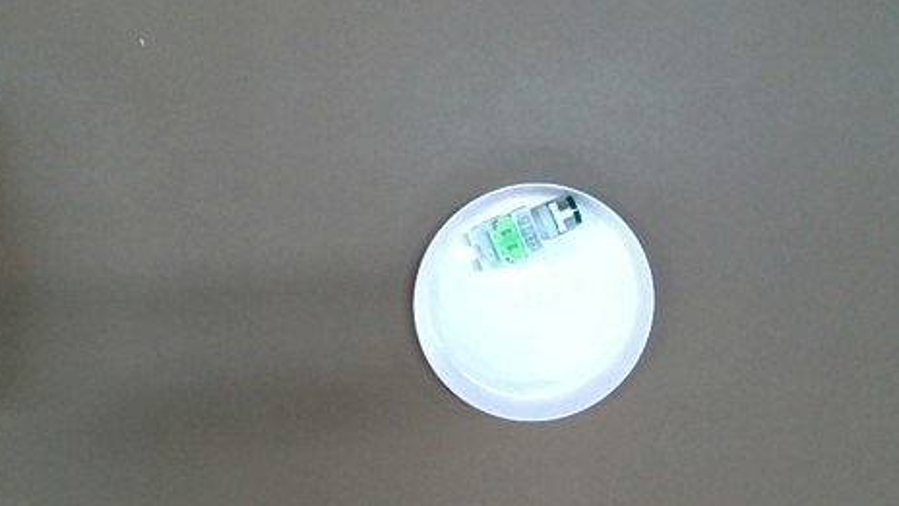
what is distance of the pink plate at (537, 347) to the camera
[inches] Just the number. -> 23.4
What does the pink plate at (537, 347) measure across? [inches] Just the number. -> 7.3
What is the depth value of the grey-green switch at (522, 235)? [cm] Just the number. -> 55.3
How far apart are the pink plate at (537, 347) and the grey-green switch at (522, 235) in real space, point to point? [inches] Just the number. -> 3.8
